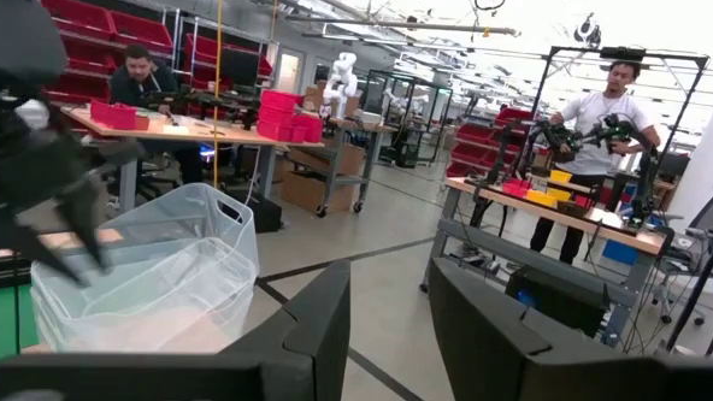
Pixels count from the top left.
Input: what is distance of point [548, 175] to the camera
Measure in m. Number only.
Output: 2.5
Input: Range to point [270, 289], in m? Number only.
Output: 2.3
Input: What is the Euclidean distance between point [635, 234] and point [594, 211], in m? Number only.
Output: 0.4
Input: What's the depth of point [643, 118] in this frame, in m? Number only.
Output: 2.5
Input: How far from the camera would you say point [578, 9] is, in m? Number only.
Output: 4.4
